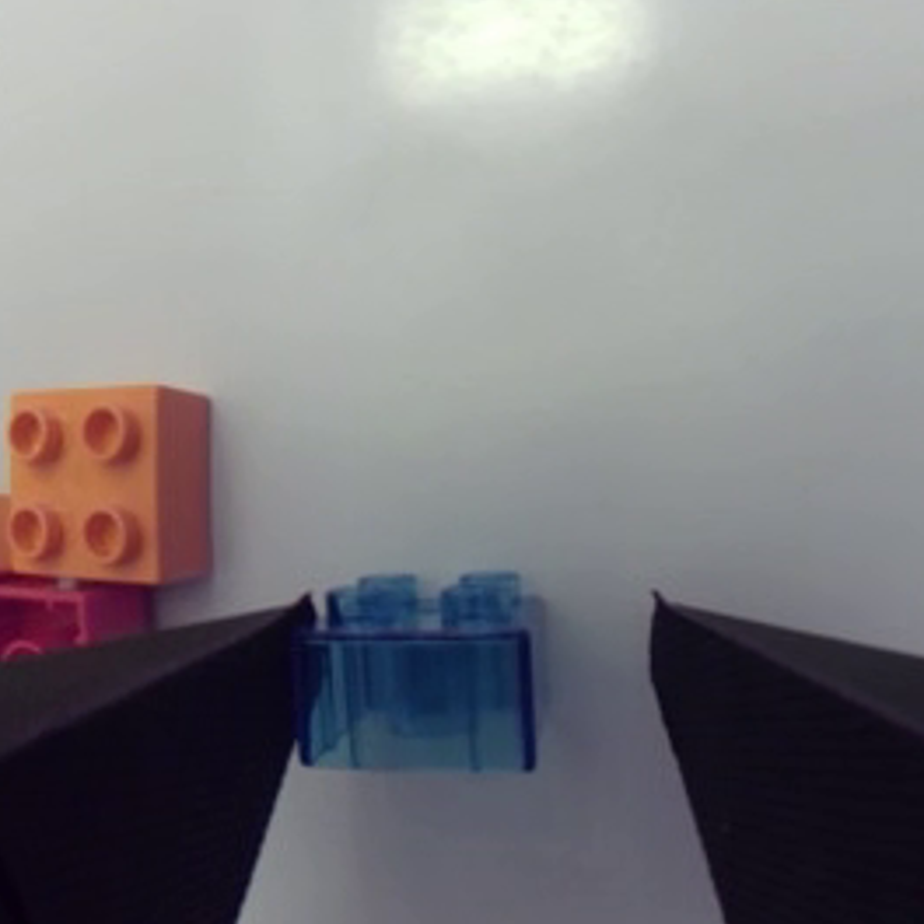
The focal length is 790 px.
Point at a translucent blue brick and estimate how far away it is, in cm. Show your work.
Pixel: (418, 698)
Endpoints: (299, 673), (530, 673)
Span in the image = 530 - 299 = 231 px
True span ~ 2.9 cm
Distance from the camera = focal length * true span / span in the image = 790 * 2.9 / 231 = 9.9 cm
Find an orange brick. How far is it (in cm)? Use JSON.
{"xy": [106, 442], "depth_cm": 11.7}
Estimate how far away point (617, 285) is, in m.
0.128
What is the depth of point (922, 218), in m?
0.122
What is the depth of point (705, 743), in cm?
9.0
